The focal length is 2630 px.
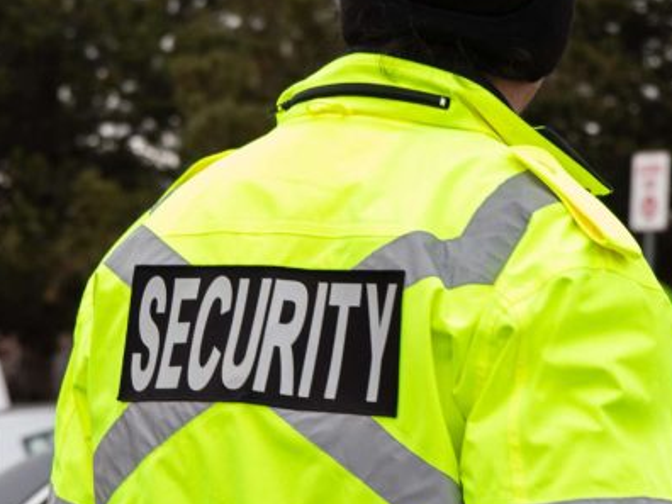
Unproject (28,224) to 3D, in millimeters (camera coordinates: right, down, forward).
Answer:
(-5146, -453, 43908)

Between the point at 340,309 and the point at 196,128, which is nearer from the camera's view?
the point at 340,309

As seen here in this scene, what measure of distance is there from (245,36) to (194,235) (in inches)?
1470

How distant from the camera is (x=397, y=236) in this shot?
8.25ft

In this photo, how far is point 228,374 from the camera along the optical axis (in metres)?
2.58

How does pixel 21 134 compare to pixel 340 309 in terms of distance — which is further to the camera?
pixel 21 134

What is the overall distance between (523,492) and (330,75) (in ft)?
1.93

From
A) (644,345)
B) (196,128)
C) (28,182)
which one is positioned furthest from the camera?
(28,182)

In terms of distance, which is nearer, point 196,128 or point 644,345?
point 644,345

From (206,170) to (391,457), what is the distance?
0.48 metres

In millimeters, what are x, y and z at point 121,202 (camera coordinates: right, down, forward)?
(-3576, -819, 43803)

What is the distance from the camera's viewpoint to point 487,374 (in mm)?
2395

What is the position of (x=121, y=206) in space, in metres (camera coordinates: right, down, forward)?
(-3.57, -0.76, 43.74)

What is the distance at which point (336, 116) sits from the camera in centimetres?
269

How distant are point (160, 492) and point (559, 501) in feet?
1.55

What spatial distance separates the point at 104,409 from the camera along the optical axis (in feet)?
8.90

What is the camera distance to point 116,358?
2.71 meters

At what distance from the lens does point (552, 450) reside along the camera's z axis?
232 centimetres

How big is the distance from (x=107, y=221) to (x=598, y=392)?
135ft

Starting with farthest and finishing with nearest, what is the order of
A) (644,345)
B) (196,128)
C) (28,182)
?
(28,182) > (196,128) > (644,345)

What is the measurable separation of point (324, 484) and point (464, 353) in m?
0.19

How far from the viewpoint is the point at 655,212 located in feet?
47.6

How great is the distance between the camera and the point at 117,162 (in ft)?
155
